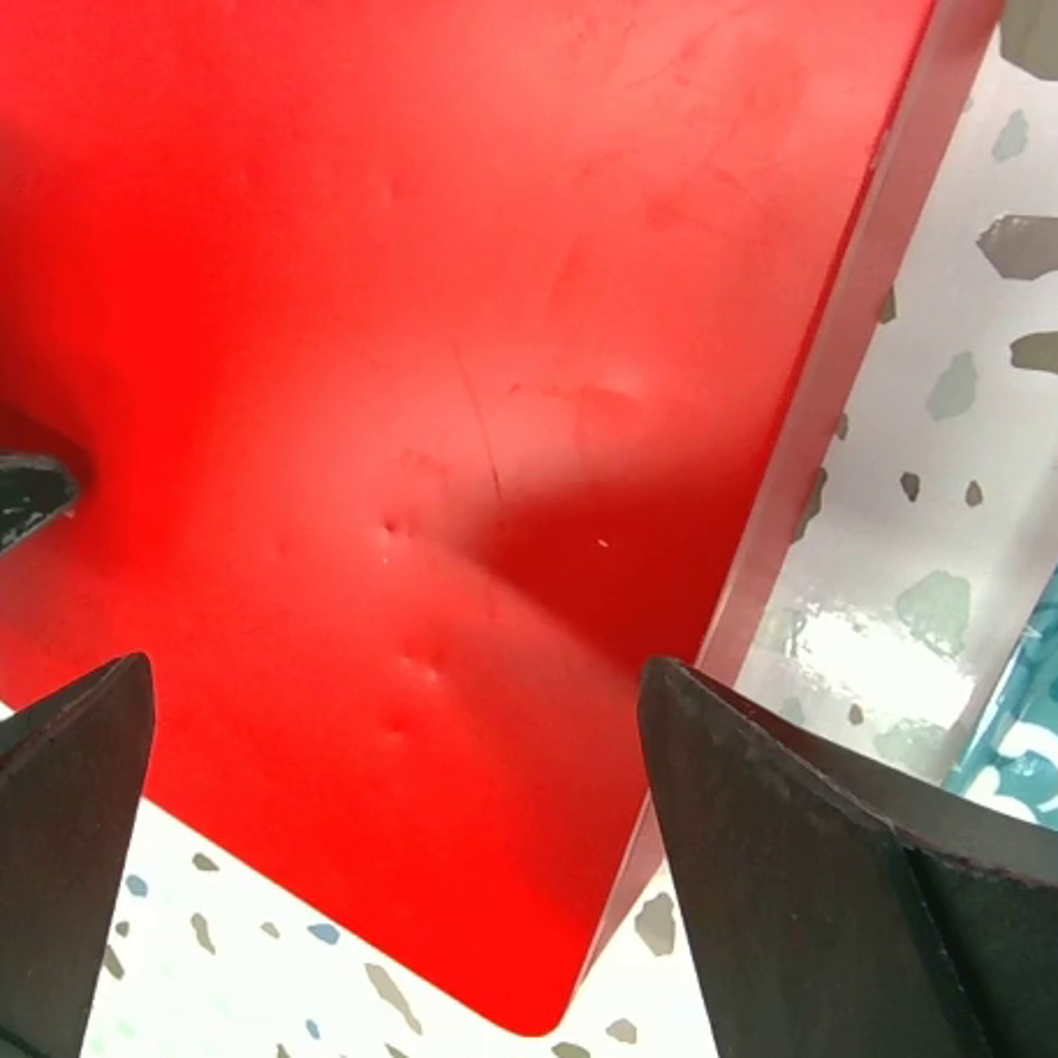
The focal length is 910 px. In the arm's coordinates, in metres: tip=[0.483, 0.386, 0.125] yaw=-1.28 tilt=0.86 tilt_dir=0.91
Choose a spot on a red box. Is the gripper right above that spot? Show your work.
Red box: at (401, 311)
Going straight down, the gripper lands at: (501, 627)
Gap right in the picture ≈ -0.021 m
Gap up in the picture ≈ 0.060 m
Picture right, in the arm's axes = (cos(yaw), sin(yaw)) = (cos(-1.28), sin(-1.28)) = (0.287, -0.958)
Picture up, in the arm's axes = (-sin(yaw), cos(yaw)) = (0.958, 0.287)
Move = gap right × picture right + gap up × picture up = -0.021 × (0.287, -0.958) + 0.060 × (0.958, 0.287) = (0.051, 0.037) m
Target = tip + move = (0.483, 0.386) + (0.051, 0.037) = (0.534, 0.423) m
Length of the move = √(0.051² + 0.037²) = 0.063 m
Lined up (within 0.02 m)? 0.063 ≥ 0.02, so no
